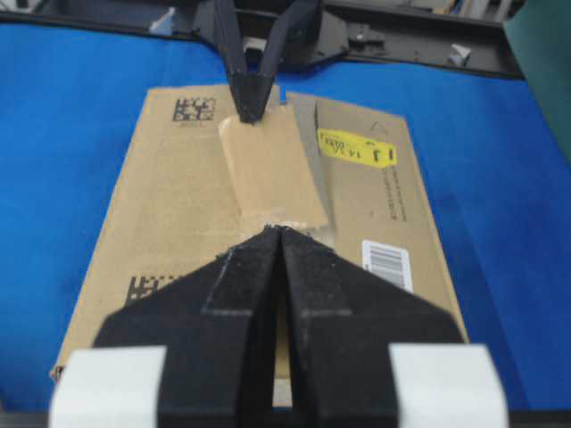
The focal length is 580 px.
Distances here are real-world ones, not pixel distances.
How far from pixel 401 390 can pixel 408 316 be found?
0.063 ft

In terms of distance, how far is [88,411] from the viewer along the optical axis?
7.8 centimetres

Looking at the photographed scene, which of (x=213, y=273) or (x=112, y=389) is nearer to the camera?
(x=112, y=389)

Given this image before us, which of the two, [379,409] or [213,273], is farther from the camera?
[213,273]

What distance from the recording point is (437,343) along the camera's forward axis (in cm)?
8.7

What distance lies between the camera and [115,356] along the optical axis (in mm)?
84

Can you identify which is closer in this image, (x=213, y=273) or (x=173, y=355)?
(x=173, y=355)

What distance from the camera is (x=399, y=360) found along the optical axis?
3.26 inches

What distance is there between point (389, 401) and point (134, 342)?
1.52 inches

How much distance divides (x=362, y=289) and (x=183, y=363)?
40 millimetres

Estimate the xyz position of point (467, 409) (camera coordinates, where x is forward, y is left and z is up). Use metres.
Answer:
(0.079, -0.026, -0.026)

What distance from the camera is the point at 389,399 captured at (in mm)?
78

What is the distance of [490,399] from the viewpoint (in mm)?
79

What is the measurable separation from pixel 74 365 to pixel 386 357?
4.4 centimetres

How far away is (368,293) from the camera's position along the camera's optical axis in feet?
0.350

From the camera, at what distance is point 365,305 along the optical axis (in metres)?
0.100

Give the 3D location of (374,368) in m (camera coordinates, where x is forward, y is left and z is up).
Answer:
(0.081, -0.013, -0.021)
